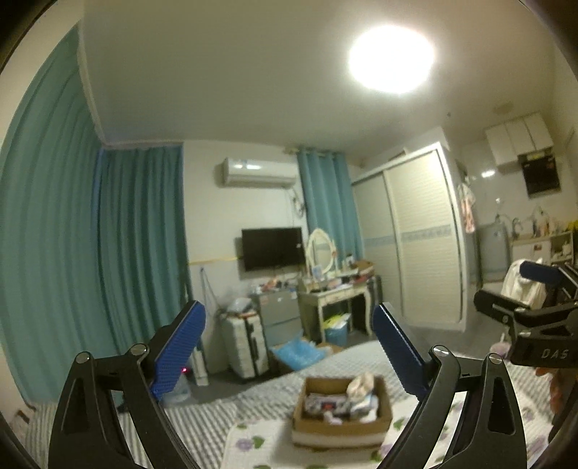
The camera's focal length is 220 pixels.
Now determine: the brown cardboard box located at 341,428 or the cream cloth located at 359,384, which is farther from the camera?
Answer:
cream cloth
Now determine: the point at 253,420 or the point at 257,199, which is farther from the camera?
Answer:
point at 257,199
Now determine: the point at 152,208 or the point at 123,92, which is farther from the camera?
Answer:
point at 152,208
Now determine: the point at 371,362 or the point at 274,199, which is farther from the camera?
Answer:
point at 274,199
